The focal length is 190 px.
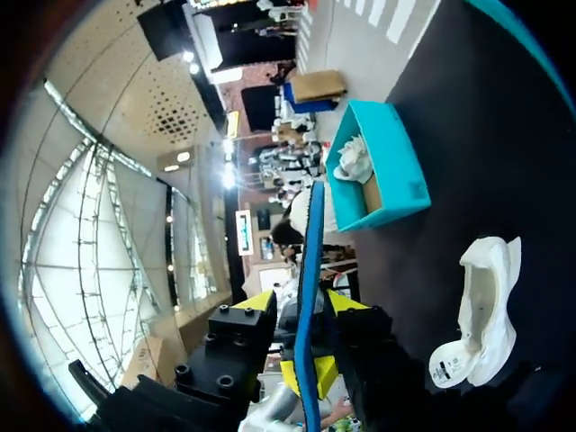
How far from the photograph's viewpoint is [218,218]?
254.60 inches

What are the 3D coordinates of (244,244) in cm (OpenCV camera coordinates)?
(-212.4, 86.2, 688.5)

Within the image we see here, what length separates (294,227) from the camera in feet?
4.256

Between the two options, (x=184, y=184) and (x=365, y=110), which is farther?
(x=184, y=184)

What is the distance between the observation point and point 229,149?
5867 millimetres

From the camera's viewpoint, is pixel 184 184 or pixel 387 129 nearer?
pixel 387 129

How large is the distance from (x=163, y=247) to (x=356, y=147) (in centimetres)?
607.3

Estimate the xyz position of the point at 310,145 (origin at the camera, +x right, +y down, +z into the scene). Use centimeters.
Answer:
(22.6, -187.2, 440.5)

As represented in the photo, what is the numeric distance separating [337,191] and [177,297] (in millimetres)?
6211

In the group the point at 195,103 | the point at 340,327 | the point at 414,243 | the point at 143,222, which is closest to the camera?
the point at 340,327

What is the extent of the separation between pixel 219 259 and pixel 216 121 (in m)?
5.038

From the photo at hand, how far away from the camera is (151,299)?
3672 mm

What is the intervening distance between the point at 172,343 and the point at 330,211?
226.27 inches

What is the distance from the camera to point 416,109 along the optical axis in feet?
1.103

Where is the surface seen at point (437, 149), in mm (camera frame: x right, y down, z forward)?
(297, -155, 311)

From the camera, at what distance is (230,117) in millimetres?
5345

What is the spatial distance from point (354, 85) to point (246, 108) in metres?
4.799

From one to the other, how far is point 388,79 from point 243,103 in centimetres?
569.0

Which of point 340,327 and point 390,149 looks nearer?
point 340,327

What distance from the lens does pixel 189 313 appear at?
16.128ft

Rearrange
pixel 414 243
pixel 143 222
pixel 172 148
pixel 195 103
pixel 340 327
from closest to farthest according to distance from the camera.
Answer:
pixel 340 327 < pixel 414 243 < pixel 143 222 < pixel 195 103 < pixel 172 148

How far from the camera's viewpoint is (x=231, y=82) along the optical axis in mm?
5085

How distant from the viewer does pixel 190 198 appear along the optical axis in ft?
19.155
